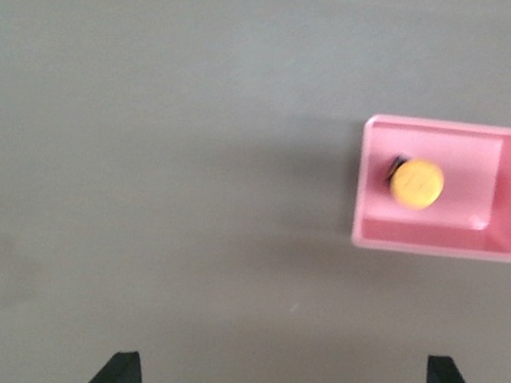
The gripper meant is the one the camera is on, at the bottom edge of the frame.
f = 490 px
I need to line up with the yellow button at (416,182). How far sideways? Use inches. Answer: 3.6 in right
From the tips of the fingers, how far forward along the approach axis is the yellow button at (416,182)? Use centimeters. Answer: around 23.6 cm
